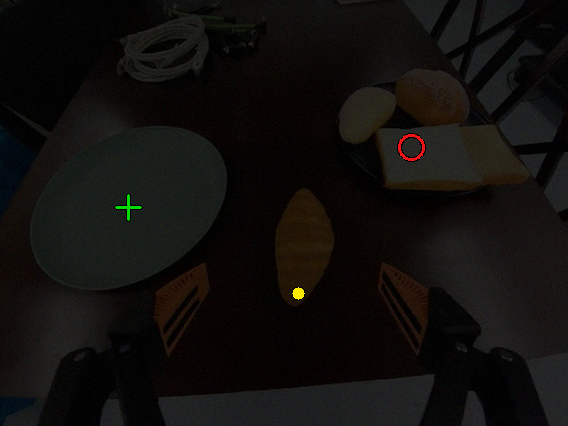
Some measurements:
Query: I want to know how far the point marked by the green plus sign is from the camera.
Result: 30 cm
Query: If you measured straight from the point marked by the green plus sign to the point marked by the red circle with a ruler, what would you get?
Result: 40 cm
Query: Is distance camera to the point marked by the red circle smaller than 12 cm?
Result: no
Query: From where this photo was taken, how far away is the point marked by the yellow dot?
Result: 22 cm
